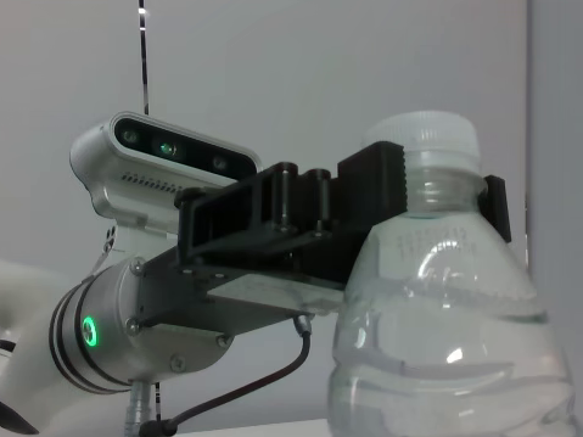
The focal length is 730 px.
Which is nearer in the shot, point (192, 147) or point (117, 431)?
point (192, 147)

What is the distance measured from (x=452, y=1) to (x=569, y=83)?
0.150 metres

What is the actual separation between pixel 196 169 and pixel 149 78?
16.86 inches

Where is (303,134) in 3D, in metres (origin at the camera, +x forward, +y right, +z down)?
(0.776, 0.013, -0.089)

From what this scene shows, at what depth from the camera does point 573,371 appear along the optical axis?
0.764 m

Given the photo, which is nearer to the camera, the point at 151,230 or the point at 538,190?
the point at 151,230

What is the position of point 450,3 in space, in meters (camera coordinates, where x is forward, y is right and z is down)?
(0.787, 0.170, -0.230)

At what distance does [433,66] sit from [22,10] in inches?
16.64

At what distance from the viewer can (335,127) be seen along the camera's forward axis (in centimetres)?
78.1

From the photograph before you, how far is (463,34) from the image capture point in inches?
31.22

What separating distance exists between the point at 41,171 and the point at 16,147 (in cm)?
3.3

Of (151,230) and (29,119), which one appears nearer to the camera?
(151,230)

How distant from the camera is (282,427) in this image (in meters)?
0.775

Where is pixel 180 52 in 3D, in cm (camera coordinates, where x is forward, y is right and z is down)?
(74.0, -11.2, -16.8)

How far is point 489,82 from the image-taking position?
0.805 metres

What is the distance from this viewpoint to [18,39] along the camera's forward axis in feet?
2.312

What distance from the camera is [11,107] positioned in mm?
710

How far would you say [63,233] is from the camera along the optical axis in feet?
2.435

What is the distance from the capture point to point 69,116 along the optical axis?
72.8cm

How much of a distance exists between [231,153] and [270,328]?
1.542 ft

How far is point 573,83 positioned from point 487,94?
100mm
